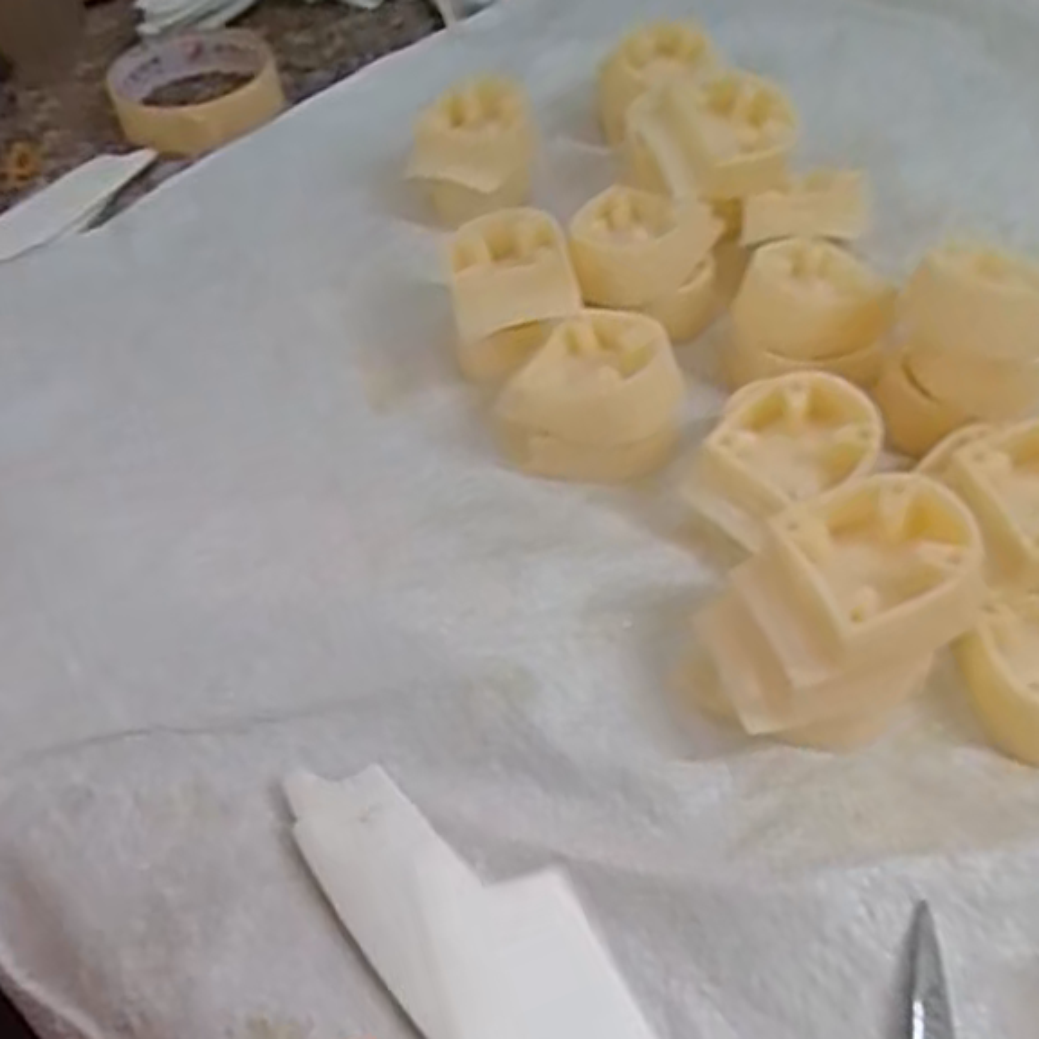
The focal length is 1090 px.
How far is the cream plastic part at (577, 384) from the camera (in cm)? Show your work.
Edges: (498, 394), (684, 394)
Real size ≈ 6.6 cm
Apparent size = 684 - 498 = 186 px
Depth = focal length · real size / apparent size = 1090 · 6.6 / 186 = 38.7 cm
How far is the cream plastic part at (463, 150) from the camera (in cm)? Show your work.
Edges: (472, 78), (472, 218)
Real size ≈ 6.2 cm
Apparent size = 218 - 78 = 140 px
Depth = focal length · real size / apparent size = 1090 · 6.2 / 140 = 48.3 cm
